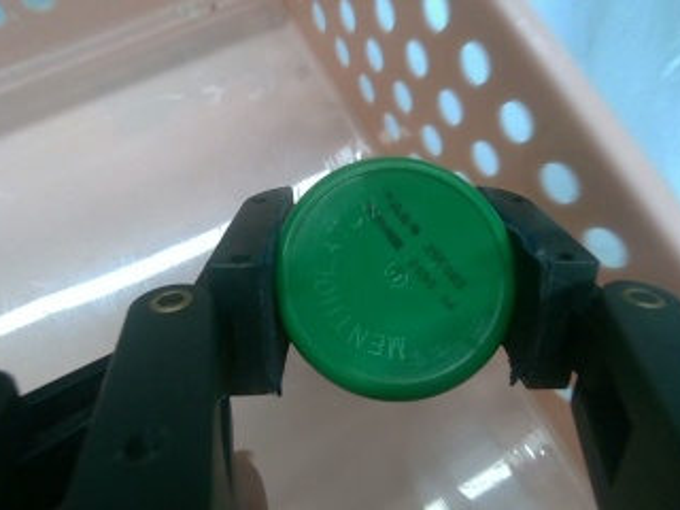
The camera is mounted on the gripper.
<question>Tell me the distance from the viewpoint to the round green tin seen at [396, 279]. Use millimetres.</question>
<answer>84 mm</answer>
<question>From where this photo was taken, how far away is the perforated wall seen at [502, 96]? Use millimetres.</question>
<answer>91 mm</answer>
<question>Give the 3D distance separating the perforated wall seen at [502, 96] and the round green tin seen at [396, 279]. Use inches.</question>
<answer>1.7 in</answer>
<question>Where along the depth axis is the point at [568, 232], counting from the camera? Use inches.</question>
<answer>3.4 in</answer>
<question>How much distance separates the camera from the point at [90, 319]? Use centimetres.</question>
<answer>14.2 cm</answer>
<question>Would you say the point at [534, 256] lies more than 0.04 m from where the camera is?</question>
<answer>yes</answer>
